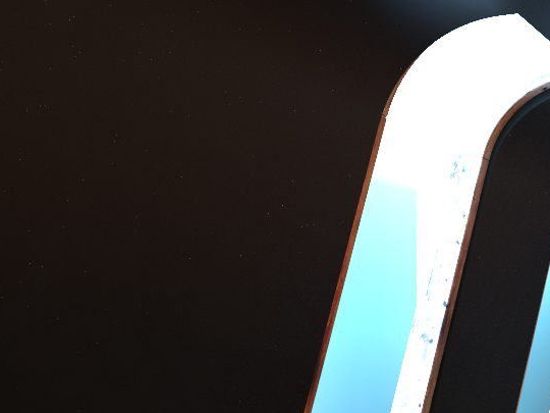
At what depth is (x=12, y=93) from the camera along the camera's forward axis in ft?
7.80

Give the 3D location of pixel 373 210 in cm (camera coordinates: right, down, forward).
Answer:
(72, 2, 662)

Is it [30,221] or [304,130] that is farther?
[304,130]

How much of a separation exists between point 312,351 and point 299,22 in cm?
150

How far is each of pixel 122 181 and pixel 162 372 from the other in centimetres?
76

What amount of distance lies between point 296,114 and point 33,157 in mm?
1261

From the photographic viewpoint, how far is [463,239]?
523 cm

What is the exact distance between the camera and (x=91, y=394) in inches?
116

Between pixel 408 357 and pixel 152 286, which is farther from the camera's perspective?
pixel 408 357

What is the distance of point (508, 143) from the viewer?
17.5 ft

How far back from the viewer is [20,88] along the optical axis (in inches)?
94.1

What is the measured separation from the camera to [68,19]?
245cm

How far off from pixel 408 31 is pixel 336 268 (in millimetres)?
1088

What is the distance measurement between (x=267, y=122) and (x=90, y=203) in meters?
0.86

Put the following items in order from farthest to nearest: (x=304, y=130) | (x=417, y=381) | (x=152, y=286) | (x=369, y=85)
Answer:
(x=417, y=381)
(x=369, y=85)
(x=304, y=130)
(x=152, y=286)

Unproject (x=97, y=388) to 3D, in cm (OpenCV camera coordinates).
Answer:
(-55, 55, 297)

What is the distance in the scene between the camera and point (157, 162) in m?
2.91

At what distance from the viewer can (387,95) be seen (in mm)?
4008

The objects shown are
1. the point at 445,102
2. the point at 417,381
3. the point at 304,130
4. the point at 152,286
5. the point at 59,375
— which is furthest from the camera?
the point at 445,102

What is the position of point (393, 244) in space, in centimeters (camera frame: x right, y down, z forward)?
(89, 27, 689)

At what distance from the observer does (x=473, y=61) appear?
6.56 metres

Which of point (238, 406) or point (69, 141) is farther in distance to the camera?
point (238, 406)

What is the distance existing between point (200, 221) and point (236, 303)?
449mm
